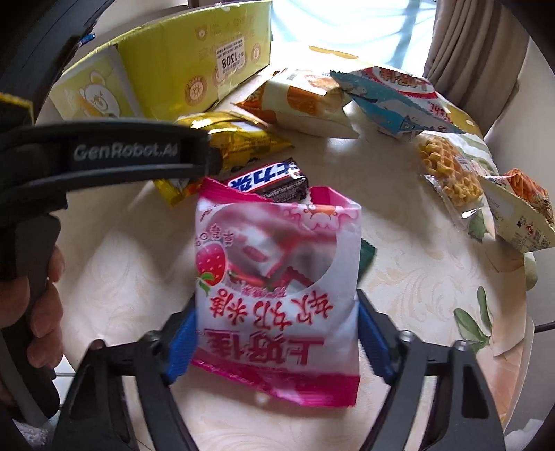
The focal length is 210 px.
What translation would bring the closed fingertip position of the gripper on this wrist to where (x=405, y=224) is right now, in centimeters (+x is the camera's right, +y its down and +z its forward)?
(9.6, -4.5, 1.1)

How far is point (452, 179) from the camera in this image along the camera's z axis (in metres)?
0.138

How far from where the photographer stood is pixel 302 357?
8.4 centimetres

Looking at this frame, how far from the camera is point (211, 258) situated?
0.093 meters

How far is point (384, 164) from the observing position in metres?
0.167

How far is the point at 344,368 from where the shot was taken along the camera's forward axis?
8.4 cm

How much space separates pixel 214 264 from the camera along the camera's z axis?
9.2 centimetres

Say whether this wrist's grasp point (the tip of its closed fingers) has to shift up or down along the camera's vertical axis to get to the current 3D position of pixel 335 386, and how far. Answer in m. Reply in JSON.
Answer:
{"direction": "down", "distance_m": 0.039}

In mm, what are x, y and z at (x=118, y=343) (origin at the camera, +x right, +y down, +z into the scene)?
(-111, 75, 101)

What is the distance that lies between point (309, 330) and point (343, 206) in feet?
0.191

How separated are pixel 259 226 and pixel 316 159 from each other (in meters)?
0.102

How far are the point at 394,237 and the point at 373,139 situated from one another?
0.355 ft

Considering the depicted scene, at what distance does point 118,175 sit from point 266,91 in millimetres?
137

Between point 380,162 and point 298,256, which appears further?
point 380,162

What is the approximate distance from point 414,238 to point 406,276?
32 mm

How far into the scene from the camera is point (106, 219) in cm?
14.4

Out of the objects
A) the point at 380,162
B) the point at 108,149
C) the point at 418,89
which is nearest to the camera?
the point at 108,149

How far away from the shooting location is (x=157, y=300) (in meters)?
0.117

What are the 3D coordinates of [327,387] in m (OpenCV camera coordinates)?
(0.025, 0.075, 0.084)

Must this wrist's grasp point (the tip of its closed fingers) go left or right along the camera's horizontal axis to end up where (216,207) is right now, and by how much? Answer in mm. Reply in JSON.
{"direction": "left", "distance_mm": 30}

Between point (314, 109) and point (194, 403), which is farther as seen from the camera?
point (314, 109)

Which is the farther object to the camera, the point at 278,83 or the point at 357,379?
the point at 278,83

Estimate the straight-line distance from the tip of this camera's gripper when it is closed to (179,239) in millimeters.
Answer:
77

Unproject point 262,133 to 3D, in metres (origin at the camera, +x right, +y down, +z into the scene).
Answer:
(-0.012, -0.080, 0.152)

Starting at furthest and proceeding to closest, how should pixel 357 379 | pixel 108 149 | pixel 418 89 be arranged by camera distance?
pixel 418 89
pixel 357 379
pixel 108 149

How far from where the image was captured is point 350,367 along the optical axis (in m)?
0.085

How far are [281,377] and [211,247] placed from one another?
72 millimetres
